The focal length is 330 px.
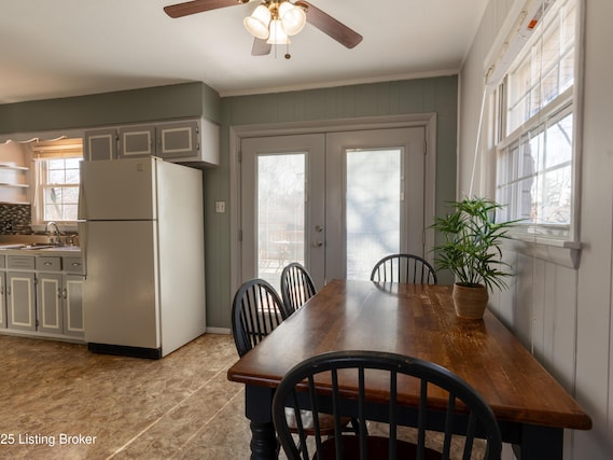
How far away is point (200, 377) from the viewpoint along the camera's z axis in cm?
247

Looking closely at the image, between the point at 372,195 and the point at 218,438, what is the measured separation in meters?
2.13

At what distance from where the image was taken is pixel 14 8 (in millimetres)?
1990

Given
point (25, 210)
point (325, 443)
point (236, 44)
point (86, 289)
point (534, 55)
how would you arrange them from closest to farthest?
point (325, 443)
point (534, 55)
point (236, 44)
point (86, 289)
point (25, 210)

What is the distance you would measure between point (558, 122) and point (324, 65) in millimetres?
1974

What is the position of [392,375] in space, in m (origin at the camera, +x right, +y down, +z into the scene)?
(0.18, 0.31, 0.69)

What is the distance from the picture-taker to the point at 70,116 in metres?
3.38

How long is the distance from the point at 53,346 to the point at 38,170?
209 centimetres

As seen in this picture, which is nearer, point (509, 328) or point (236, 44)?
point (509, 328)

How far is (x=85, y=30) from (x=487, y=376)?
2891 millimetres

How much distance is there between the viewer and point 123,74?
2.88 metres

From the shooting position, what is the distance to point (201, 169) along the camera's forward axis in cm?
338

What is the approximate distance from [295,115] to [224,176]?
3.01 ft

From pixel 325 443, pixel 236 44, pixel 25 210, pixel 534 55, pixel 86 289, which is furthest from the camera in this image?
pixel 25 210

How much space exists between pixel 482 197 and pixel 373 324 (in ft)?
3.77

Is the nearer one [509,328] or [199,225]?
[509,328]

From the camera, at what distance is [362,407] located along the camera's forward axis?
2.45ft

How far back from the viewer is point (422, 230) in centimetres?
283

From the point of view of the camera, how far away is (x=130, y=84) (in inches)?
121

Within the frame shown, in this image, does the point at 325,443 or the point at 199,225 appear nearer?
the point at 325,443

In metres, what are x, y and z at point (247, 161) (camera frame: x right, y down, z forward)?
(-0.58, -0.68, 3.28)

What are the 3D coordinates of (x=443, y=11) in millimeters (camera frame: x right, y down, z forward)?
(821, -1310, 1945)

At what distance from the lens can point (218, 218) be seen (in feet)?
11.0
